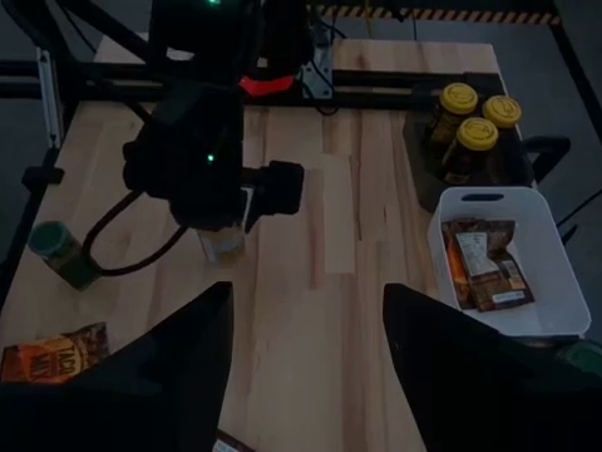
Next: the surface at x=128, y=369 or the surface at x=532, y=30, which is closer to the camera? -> surface at x=128, y=369
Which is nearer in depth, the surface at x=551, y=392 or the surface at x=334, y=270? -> surface at x=551, y=392
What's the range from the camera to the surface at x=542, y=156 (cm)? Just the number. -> 68.4
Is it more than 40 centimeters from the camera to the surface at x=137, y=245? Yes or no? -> yes
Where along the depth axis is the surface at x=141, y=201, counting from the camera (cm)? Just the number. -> 60.1
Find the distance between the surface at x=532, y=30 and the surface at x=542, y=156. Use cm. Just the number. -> 214.5
